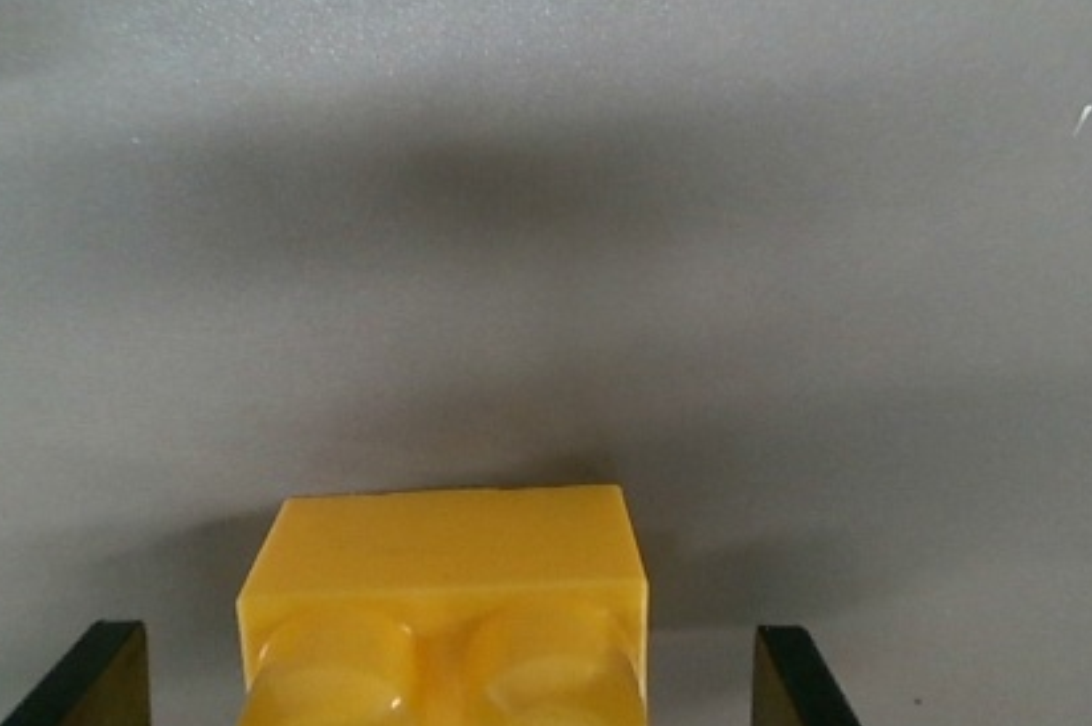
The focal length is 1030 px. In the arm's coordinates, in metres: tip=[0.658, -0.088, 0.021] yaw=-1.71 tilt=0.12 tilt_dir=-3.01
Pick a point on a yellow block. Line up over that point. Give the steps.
Yellow block: at (446, 650)
Going straight down, the gripper lands at: (455, 648)
Offset right in the image ~ -0.001 m
Offset up in the image ~ 0.005 m
Image right, in the arm's axes = (cos(yaw), sin(yaw)) = (cos(-1.71), sin(-1.71)) = (-0.139, -0.990)
Image up, in the arm's axes = (-sin(yaw), cos(yaw)) = (0.990, -0.139)
Move = offset right * image right + offset up * image up = -0.001 * (-0.139, -0.990) + 0.005 * (0.990, -0.139) = (0.005, 0.000) m
New position = tip + move = (0.658, -0.088) + (0.005, 0.000) = (0.663, -0.088) m
Distance to move = sqrt(0.005**2 + 0.000**2) = 0.005 m
Lined up before moving (within 0.02 m)? 0.005 < 0.02, so yes
